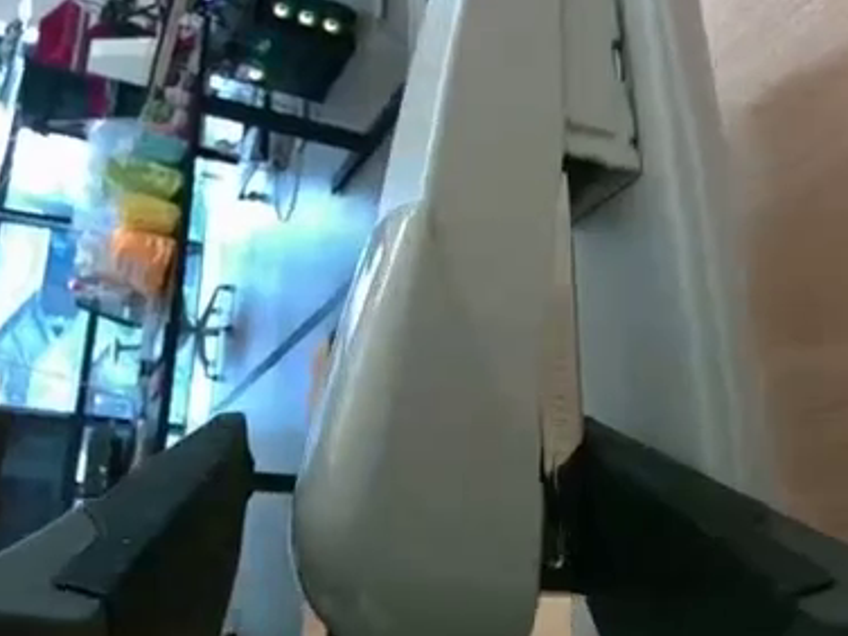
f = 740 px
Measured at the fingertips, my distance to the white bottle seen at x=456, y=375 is 2.4 cm.
